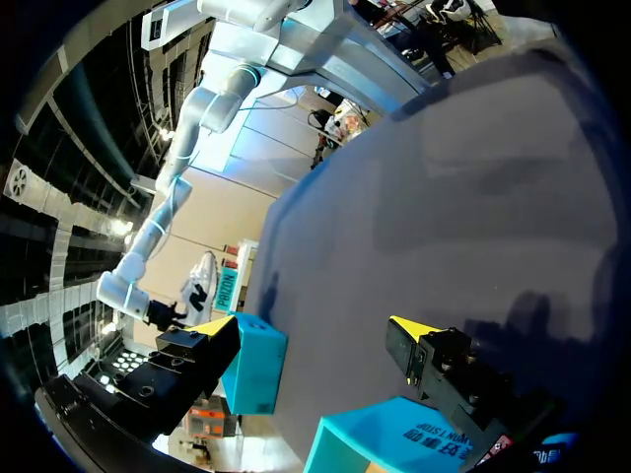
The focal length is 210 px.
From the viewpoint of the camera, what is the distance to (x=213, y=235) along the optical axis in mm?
2225

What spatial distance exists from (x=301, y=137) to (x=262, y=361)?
287.7 cm

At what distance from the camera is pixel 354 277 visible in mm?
428

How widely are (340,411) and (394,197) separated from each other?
0.45 metres

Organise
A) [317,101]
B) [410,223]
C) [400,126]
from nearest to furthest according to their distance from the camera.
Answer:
1. [410,223]
2. [400,126]
3. [317,101]

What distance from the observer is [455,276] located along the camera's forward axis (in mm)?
239

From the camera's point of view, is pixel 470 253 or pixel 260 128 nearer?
pixel 470 253

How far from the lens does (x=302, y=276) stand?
0.63 meters

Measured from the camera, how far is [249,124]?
2.38 meters

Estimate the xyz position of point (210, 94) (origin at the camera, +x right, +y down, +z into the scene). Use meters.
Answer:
(-0.326, -0.465, 0.475)

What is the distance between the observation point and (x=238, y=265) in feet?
6.31

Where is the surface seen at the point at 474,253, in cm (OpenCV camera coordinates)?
(21.7, 1.7, 22.0)

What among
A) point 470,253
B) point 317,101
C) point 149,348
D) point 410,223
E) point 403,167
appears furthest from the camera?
point 317,101

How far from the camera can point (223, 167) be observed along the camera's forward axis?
1.96 m

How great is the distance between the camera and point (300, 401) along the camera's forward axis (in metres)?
0.42

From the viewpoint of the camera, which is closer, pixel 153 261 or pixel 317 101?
pixel 153 261

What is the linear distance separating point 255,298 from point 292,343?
0.49m

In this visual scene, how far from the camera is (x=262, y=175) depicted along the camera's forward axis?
7.894ft

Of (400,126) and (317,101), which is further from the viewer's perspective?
(317,101)

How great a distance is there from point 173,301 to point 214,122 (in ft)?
7.85

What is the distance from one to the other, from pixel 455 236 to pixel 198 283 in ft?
2.35

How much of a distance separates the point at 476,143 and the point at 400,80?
2.024ft

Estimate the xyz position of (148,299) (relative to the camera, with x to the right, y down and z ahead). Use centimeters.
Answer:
(-54.1, 18.9, 50.3)
